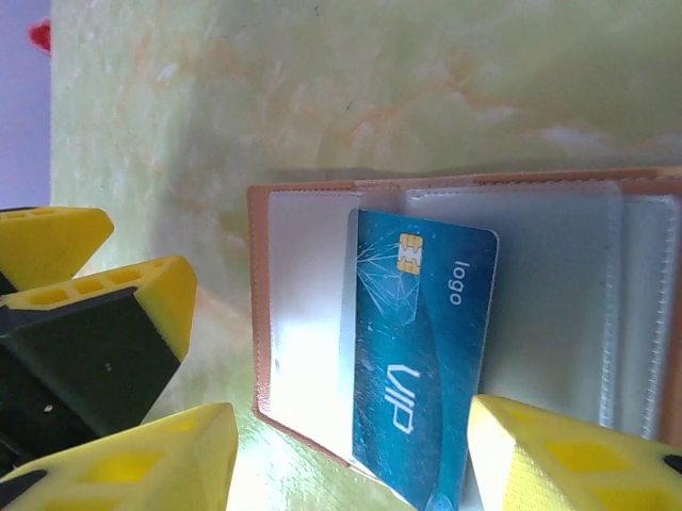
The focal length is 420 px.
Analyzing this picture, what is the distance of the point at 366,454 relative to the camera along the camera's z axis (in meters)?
0.141

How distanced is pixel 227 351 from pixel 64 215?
11.3cm

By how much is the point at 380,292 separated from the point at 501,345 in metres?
0.038

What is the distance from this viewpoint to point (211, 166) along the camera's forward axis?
21.9cm

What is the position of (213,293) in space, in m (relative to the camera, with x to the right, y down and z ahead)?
(-0.071, 0.020, 0.225)

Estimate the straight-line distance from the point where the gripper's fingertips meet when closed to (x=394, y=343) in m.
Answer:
0.038

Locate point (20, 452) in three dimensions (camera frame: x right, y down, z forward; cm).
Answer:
(-9.8, 6.0, 12.5)

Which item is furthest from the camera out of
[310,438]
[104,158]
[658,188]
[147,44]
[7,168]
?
[7,168]

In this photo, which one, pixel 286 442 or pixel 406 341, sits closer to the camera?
pixel 406 341

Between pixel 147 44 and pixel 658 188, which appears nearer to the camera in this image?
pixel 658 188

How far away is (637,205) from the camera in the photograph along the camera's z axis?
0.091 metres

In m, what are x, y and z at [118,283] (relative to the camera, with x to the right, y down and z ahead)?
(-0.080, 0.010, 0.146)

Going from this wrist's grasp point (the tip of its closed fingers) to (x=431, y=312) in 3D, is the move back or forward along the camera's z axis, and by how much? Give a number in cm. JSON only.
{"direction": "forward", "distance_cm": 2.3}

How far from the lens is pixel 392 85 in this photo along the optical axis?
13.6 cm

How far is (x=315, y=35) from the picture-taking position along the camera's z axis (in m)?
0.159

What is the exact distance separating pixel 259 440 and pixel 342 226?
0.122 m

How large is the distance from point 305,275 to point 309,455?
0.078m

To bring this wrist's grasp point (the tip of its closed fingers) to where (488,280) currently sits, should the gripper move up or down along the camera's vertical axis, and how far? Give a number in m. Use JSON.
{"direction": "up", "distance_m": 0.030}

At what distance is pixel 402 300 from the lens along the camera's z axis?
0.124m

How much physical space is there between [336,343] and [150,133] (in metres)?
0.204

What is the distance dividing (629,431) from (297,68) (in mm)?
161

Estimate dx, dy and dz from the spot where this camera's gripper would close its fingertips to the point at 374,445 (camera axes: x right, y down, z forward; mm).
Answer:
(8, 26, 44)

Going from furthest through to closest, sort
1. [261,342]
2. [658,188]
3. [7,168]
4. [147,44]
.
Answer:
[7,168] > [147,44] > [261,342] > [658,188]

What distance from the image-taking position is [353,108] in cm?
14.8

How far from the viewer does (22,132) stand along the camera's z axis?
0.499m

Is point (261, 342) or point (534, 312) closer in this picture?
point (534, 312)

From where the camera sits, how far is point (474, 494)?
11.3 centimetres
